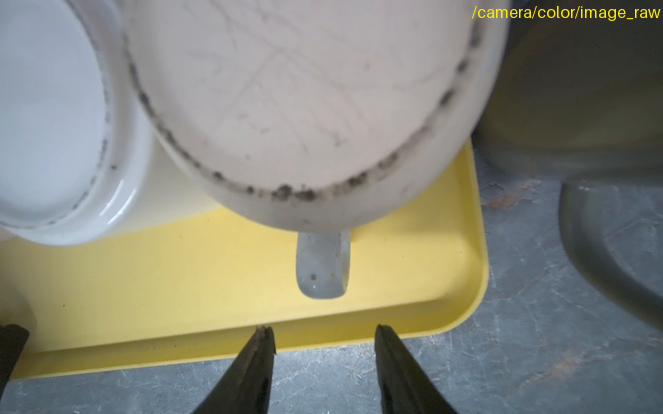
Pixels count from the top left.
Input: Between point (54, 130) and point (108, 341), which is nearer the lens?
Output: point (54, 130)
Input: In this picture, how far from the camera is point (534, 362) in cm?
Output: 13.7 centimeters
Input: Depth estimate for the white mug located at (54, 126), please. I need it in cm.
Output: 6.5 centimeters
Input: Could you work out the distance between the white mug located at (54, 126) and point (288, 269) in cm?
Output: 11.5 centimeters
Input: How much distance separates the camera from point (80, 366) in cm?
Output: 17.3 centimeters
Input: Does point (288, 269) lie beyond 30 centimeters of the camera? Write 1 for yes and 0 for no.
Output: 0
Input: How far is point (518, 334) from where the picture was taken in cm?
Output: 13.6 centimeters
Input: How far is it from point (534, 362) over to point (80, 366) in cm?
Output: 31.1 centimeters
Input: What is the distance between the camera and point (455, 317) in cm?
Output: 12.4 centimeters
